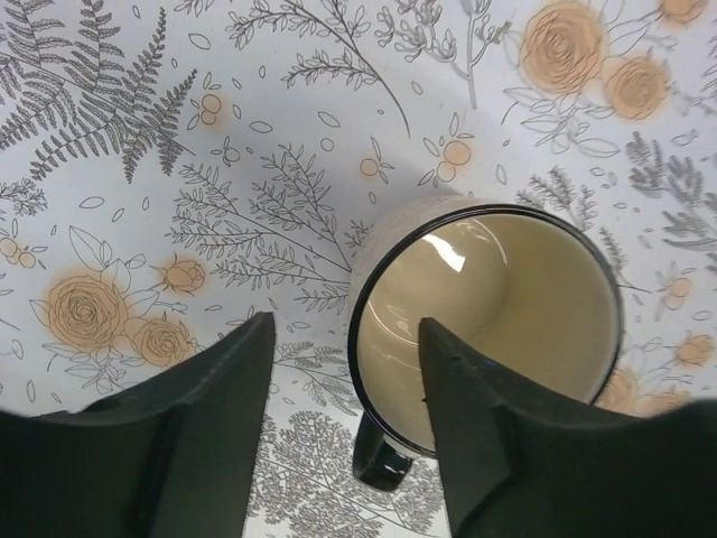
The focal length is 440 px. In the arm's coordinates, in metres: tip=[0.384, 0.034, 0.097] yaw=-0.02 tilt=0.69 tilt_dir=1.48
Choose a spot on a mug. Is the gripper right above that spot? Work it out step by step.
Mug: at (513, 279)
Going straight down, the gripper lands at: (345, 326)
Offset right in the picture ≈ 0.082 m
Offset up in the picture ≈ 0.005 m
Picture right, in the arm's axes = (cos(yaw), sin(yaw)) = (cos(-0.02), sin(-0.02)) = (1.000, -0.020)
Picture up, in the arm's axes = (-sin(yaw), cos(yaw)) = (0.020, 1.000)
Move = offset right × picture right + offset up × picture up = 0.082 × (1.000, -0.020) + 0.005 × (0.020, 1.000) = (0.082, 0.003) m
Goal = tip + move = (0.384, 0.034) + (0.082, 0.003) = (0.466, 0.037) m
Length of the move = √(0.082² + 0.003²) = 0.082 m
Lined up (within 0.02 m)? 0.082 ≥ 0.02, so no
